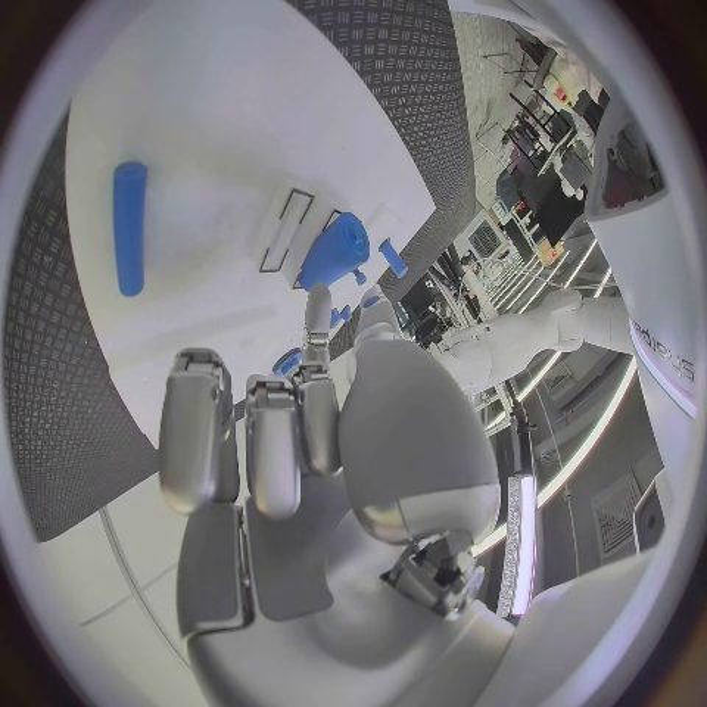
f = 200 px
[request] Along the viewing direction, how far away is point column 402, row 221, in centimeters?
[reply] About 25 cm
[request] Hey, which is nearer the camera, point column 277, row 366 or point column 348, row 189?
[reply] Point column 348, row 189
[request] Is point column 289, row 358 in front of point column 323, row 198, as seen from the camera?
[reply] No
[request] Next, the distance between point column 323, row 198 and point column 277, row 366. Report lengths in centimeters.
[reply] About 25 cm
